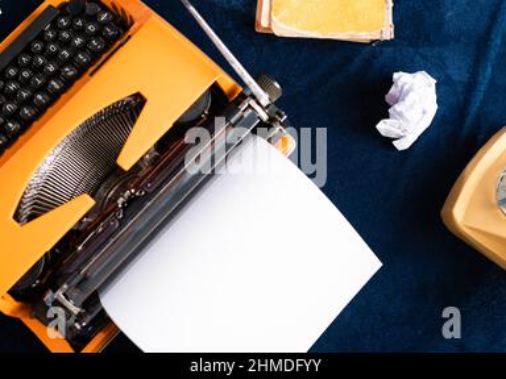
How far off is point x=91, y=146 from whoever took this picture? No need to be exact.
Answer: 1180 mm
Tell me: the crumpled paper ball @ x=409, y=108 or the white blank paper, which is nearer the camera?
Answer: the white blank paper
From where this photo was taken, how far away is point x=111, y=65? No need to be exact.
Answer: 1165 mm
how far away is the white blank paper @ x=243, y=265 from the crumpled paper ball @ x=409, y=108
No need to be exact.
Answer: 328 mm
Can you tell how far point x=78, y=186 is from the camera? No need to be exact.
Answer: 1177 mm
